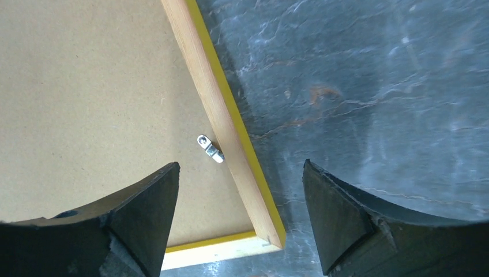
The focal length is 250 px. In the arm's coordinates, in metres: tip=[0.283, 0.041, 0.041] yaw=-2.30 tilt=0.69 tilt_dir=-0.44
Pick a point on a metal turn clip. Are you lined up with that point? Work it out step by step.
Metal turn clip: at (210, 148)
Spot straight below the gripper: (248, 156)
Gap right in the image ≈ -0.030 m
Gap up in the image ≈ 0.002 m
Image right, in the arm's axes = (cos(yaw), sin(yaw)) = (cos(-2.30), sin(-2.30)) = (-0.666, -0.746)
Image up, in the arm's axes = (-sin(yaw), cos(yaw)) = (0.746, -0.666)
Move = gap right · image right + gap up · image up = -0.030 · (-0.666, -0.746) + 0.002 · (0.746, -0.666) = (0.021, 0.021) m
Target = tip + move = (0.283, 0.041) + (0.021, 0.021) = (0.304, 0.062) m
Length of the move = √(0.021² + 0.021²) = 0.030 m
Lined up (within 0.02 m)? 0.030 ≥ 0.02, so no
